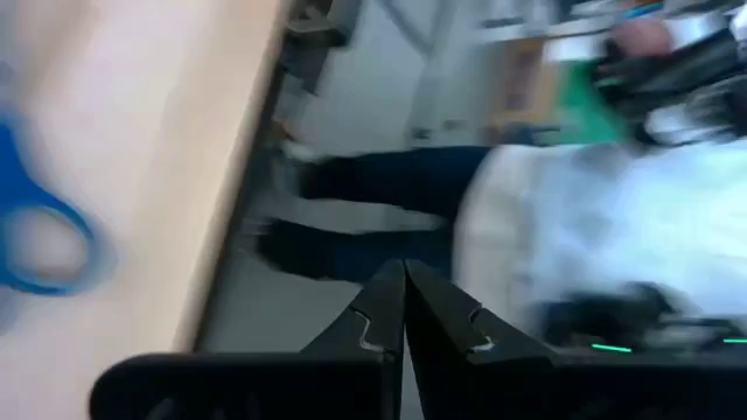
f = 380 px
[INFO] lateral correction for the scissors @ (25, 196): left
[INFO] the scissors @ (25, 196) forward distance from tips along the tool axis (cm): 6.9
[INFO] the scissors @ (25, 196) offset above or below gripper aim (wrist camera) (cm; use signs: + is up): 0.3
